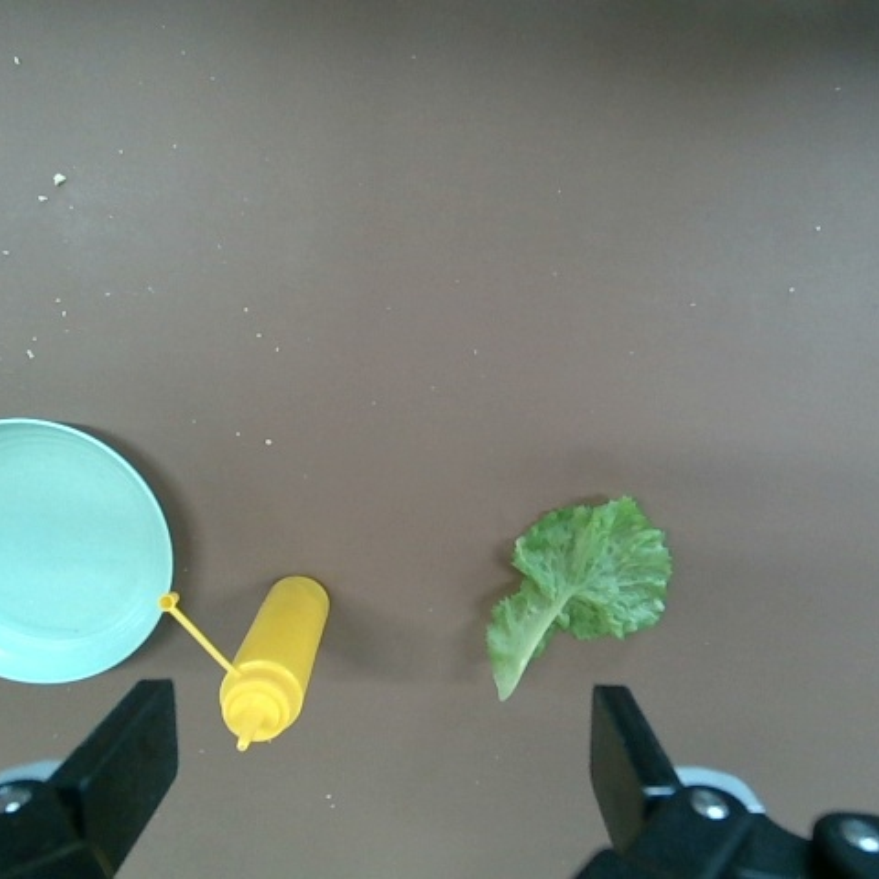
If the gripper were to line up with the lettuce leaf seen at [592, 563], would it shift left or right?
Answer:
Right, no doubt.
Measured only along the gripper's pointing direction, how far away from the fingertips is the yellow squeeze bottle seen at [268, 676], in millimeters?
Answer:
Close to 222 millimeters.
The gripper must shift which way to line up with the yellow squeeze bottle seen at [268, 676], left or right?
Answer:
For the yellow squeeze bottle seen at [268, 676], it's left.
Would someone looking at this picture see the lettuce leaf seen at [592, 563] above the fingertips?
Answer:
Yes.
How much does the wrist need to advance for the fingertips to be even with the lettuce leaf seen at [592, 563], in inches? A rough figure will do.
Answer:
14 inches more.
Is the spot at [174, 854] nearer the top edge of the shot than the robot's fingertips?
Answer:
No.
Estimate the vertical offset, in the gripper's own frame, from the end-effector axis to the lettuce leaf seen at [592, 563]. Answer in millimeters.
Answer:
In the end effector's frame, the vertical correction needed to align with the lettuce leaf seen at [592, 563] is 70 millimeters down.
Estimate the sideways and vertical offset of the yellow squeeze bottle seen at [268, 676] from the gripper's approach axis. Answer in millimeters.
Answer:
The sideways and vertical offset from the gripper's axis to the yellow squeeze bottle seen at [268, 676] is 81 millimeters to the left and 97 millimeters down.
